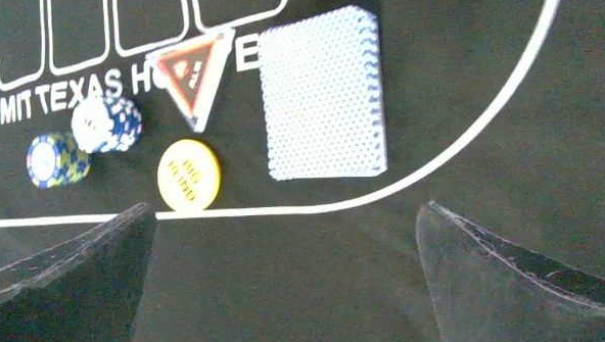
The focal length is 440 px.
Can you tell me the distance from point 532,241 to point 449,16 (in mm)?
123

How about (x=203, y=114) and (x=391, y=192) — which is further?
(x=203, y=114)

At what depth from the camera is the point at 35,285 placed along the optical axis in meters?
0.080

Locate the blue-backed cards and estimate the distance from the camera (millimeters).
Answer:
[323,95], 244 millimeters

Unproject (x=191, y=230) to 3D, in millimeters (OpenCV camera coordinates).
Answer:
(-78, 42, 308)

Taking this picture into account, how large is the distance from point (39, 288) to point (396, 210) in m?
0.196

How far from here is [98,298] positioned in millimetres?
103

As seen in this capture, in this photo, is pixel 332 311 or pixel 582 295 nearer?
pixel 582 295

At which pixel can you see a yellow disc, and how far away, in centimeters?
(188, 175), 30.2 centimeters

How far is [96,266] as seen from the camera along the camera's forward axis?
10.2cm

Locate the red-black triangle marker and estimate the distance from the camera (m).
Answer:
(191,75), 0.294 m

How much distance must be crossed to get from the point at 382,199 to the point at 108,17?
25.6cm

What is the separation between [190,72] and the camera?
29.4 cm

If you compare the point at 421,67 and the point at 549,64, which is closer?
the point at 549,64

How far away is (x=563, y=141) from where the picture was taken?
0.702 feet

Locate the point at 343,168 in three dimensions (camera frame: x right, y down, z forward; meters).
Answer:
(0.022, -0.001, 0.240)

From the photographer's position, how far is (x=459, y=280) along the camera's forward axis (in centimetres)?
11.4

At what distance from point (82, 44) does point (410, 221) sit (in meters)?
0.293

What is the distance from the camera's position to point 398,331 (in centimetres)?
25.0

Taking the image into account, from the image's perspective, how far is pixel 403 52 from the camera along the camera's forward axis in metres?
0.244
